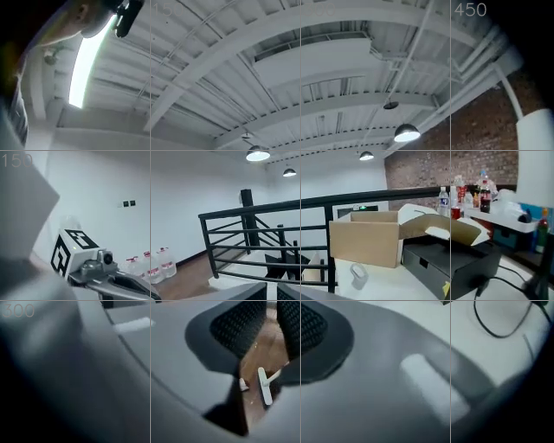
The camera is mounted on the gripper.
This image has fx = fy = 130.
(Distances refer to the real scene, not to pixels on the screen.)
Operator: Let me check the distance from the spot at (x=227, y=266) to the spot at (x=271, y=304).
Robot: Approx. 0.99 metres
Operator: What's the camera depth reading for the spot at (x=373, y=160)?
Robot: Approx. 4.68 metres
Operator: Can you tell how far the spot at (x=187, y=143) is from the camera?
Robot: Approx. 2.46 metres
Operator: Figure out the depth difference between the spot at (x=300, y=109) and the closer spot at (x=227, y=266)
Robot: Approx. 0.34 metres
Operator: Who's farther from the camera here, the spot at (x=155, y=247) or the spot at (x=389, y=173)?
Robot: The spot at (x=389, y=173)
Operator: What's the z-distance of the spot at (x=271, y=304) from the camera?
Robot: Approx. 1.19 metres
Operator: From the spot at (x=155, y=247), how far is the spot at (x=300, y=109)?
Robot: Approx. 3.91 metres
